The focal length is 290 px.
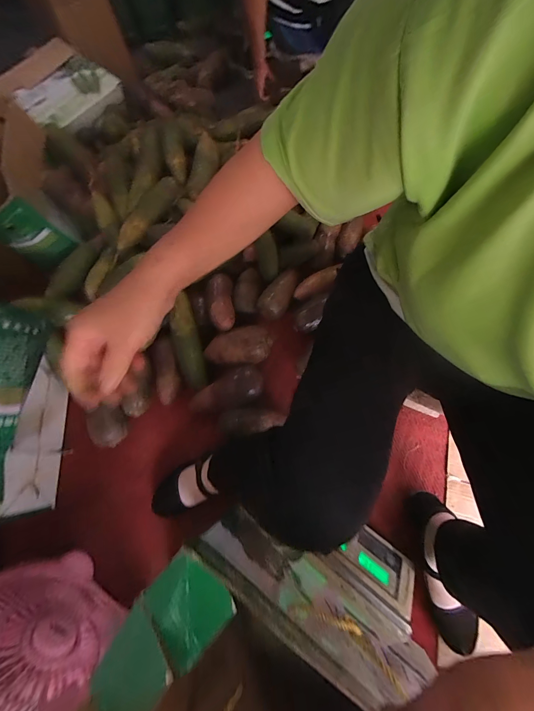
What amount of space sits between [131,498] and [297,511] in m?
0.421

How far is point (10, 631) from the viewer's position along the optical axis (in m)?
0.474

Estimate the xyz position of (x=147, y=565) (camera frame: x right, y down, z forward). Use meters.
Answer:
(-0.228, 0.407, 0.640)

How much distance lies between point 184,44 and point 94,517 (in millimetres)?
1767

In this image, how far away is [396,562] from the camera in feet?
1.875

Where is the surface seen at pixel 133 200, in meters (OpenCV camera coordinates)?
(-0.320, -0.385, 0.700)

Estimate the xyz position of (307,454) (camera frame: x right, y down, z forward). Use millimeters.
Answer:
(75, 167, 523)

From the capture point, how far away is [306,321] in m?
0.693

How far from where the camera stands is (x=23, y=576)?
0.574 meters

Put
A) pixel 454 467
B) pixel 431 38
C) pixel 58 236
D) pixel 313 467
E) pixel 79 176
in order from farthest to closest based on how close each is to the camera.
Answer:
pixel 79 176 > pixel 58 236 > pixel 454 467 > pixel 313 467 > pixel 431 38

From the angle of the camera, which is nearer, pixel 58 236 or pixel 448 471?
pixel 448 471

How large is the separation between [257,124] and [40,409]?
0.951m

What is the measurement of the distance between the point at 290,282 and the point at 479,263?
1.853 feet

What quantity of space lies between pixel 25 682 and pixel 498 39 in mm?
760

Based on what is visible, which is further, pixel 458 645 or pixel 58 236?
pixel 58 236

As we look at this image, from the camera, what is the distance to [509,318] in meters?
0.205

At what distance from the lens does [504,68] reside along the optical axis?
117mm

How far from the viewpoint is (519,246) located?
16.0cm

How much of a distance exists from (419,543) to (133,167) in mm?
1151

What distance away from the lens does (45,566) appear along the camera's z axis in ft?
1.985

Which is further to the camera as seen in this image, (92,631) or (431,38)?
(92,631)

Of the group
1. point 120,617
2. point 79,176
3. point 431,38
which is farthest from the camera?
point 79,176

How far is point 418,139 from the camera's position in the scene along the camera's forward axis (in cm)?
15.4
